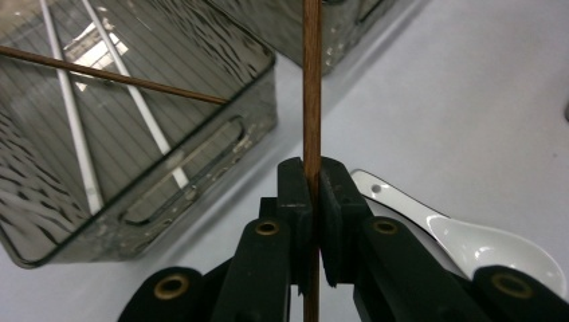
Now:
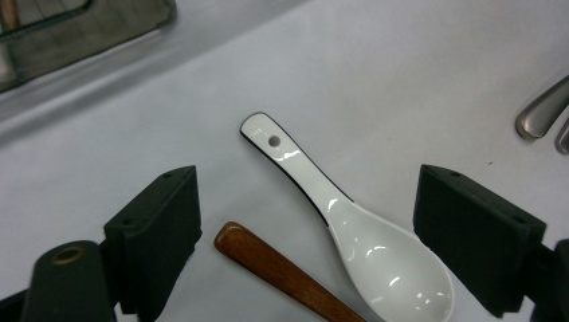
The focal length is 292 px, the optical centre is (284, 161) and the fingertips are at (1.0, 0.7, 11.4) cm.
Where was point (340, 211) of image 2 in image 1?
[438, 225]
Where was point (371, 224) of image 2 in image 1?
[470, 231]
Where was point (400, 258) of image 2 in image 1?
[506, 253]
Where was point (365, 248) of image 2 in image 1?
[472, 251]
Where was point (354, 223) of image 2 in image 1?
[455, 232]
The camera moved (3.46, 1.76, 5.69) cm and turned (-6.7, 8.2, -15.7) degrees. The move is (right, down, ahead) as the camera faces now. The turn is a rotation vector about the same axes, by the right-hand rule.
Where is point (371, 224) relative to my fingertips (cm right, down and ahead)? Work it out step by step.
In image 1: (470, 231)
Lens distortion: small, but the shift is too small to rely on once the turn is undone
Depth ≈ 15.1 cm
Right of the camera = (x - centre x) * depth / focal length = (371 - 284) * 15.1 / 292 = 4.5 cm
Down from the camera = (y - centre y) * depth / focal length = (224 - 161) * 15.1 / 292 = 3.3 cm
Offset = (right, down, depth) - fingertips = (4.5, 3.3, 15.1) - (1.0, 0.7, 11.4) = (3.5, 2.6, 3.7) cm
Is that point where the fingertips would close? no
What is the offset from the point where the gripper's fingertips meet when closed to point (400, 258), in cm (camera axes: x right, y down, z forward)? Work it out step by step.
In image 1: (506, 253)
Lens distortion: small, but the shift is too small to rely on once the turn is undone
Depth ≈ 14.9 cm
Right of the camera = (x - centre x) * depth / focal length = (400 - 284) * 14.9 / 292 = 5.9 cm
Down from the camera = (y - centre y) * depth / focal length = (258 - 161) * 14.9 / 292 = 4.9 cm
Offset = (right, down, depth) - fingertips = (5.9, 4.9, 14.9) - (1.0, 0.7, 11.4) = (4.9, 4.2, 3.5) cm
Is that point where the fingertips would close? no
